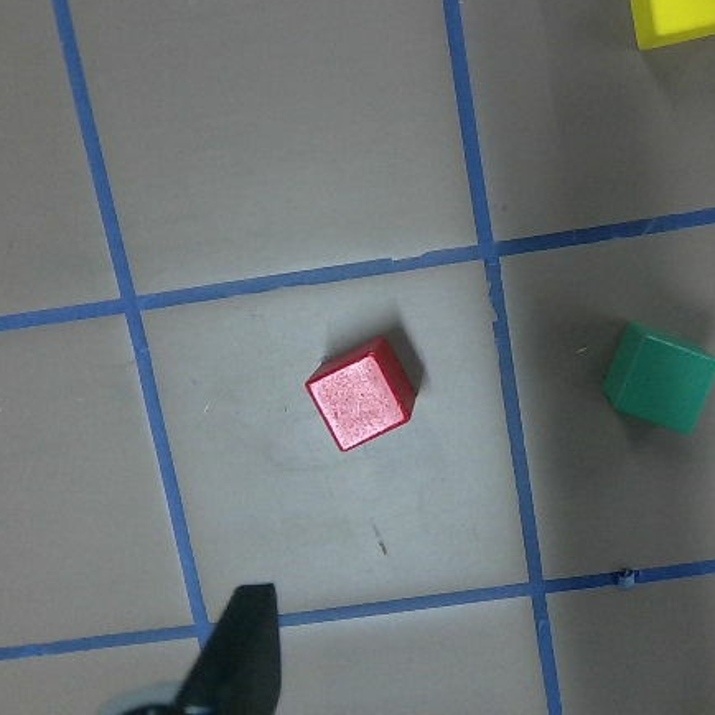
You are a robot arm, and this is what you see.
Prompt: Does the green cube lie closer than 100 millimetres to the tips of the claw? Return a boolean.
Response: False

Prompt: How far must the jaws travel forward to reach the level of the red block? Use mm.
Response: Around 302 millimetres

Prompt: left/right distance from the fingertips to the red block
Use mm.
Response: Left: 63 millimetres

